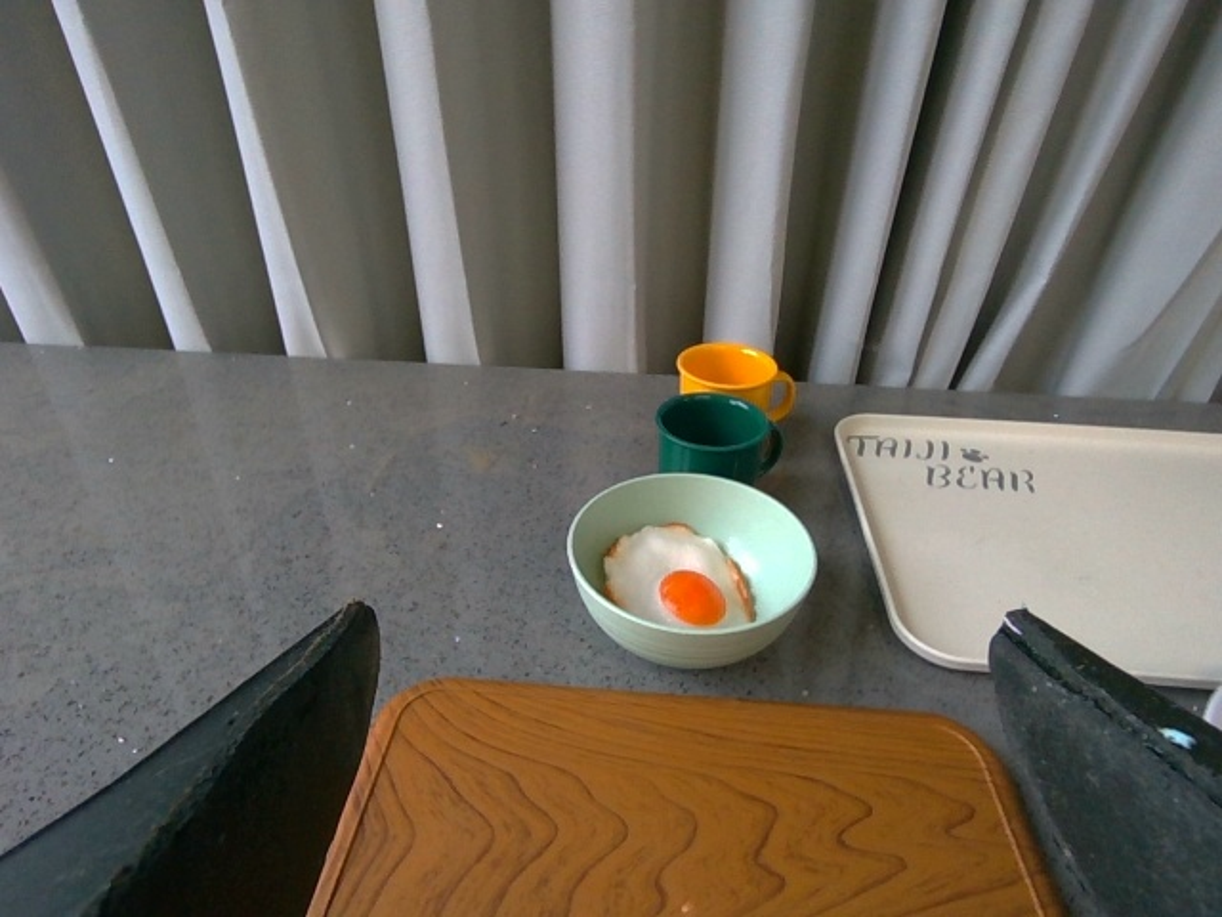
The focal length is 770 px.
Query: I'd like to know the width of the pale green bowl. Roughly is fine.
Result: 5 in.
